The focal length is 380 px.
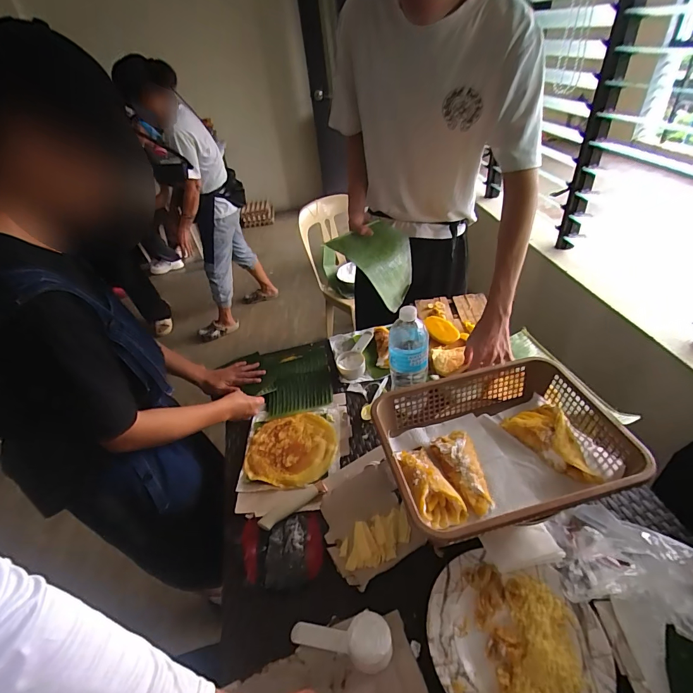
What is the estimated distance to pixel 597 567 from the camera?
0.56 m

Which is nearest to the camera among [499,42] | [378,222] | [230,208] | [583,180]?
[499,42]

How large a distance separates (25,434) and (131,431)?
0.454 feet

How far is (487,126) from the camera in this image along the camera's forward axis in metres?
0.80

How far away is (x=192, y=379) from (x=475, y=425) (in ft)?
2.19

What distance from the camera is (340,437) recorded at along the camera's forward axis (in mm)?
819

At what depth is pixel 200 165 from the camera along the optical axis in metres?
1.98

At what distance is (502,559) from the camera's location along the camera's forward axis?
58.1cm

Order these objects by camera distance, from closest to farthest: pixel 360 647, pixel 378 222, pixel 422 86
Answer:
pixel 360 647 < pixel 422 86 < pixel 378 222

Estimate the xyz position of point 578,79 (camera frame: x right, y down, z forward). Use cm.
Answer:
(78.3, -90.0, 128.5)

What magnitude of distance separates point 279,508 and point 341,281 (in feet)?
4.54

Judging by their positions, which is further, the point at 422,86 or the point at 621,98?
the point at 621,98

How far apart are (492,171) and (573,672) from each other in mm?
2134

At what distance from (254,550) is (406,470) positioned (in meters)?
0.29

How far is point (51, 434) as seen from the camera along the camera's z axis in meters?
0.57

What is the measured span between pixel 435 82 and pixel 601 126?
92.0 cm

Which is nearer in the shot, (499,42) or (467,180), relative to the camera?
(499,42)

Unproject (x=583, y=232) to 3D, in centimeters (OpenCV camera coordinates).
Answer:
(99.1, -47.6, 159.2)

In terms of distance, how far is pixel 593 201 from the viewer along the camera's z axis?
1.50m

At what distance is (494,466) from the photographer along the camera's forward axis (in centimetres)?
62.8

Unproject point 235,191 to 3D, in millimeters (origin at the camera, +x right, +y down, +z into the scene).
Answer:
(-630, -881, 2165)

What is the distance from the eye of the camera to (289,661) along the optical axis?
53.0 centimetres

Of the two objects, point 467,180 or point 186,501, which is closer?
point 186,501
